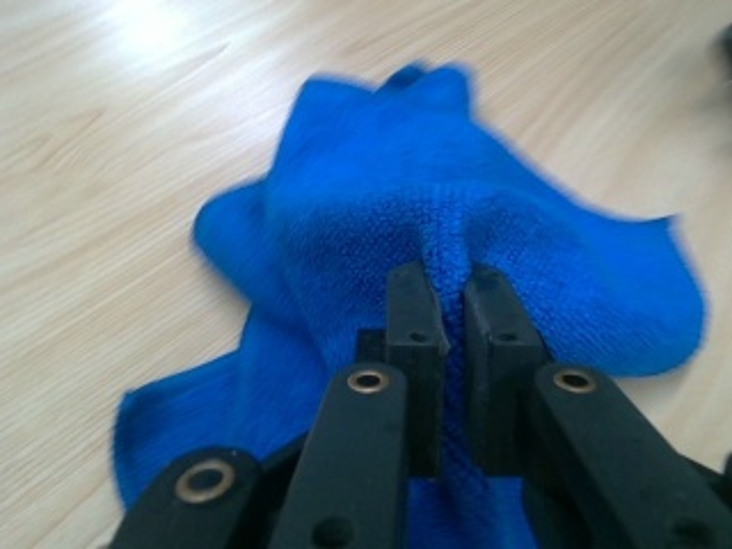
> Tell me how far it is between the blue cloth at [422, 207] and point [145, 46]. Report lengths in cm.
22.5 centimeters.
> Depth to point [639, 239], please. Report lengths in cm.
17.1 centimeters.
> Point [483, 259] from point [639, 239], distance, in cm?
8.4 centimeters.
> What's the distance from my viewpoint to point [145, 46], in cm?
26.8 centimeters.
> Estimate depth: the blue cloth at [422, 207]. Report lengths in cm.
11.8 centimeters.
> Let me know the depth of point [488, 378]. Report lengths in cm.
7.7 centimeters.
